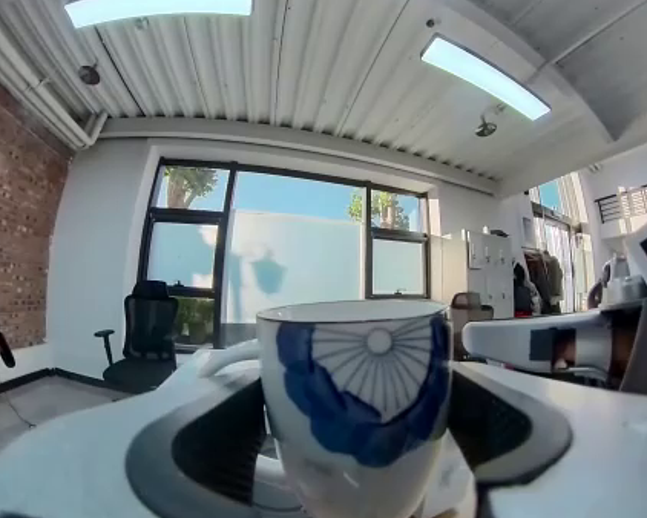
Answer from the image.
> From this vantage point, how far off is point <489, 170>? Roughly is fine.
Close to 2.74 m.
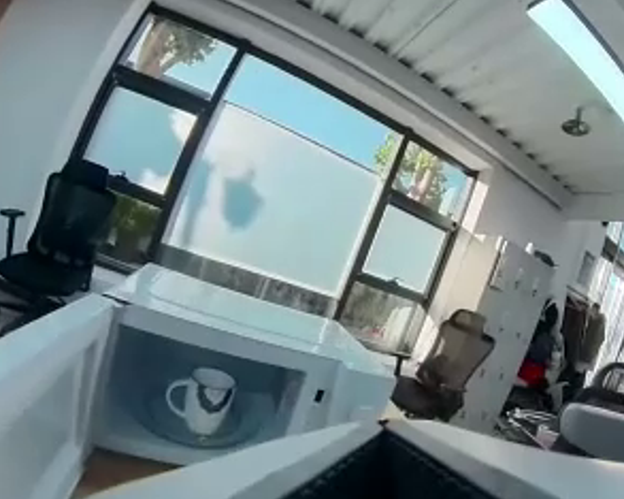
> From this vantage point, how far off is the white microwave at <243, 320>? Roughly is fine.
Close to 0.51 m.
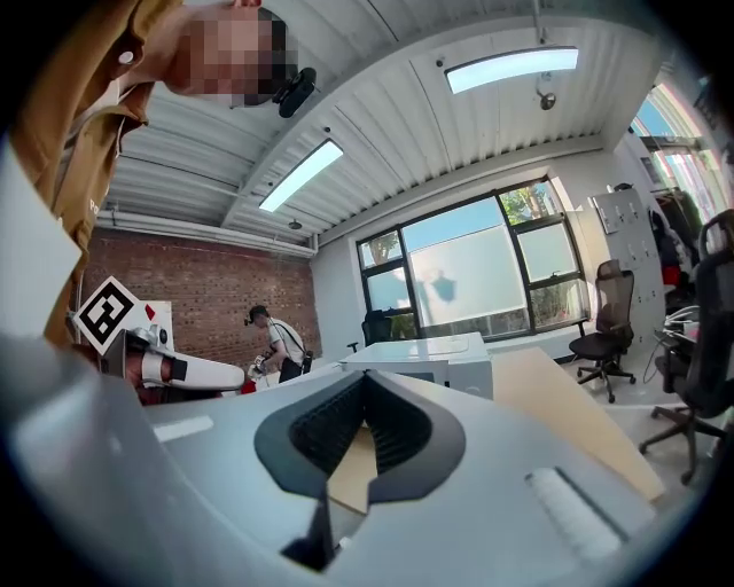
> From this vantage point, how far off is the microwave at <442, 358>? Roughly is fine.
Close to 0.40 m.
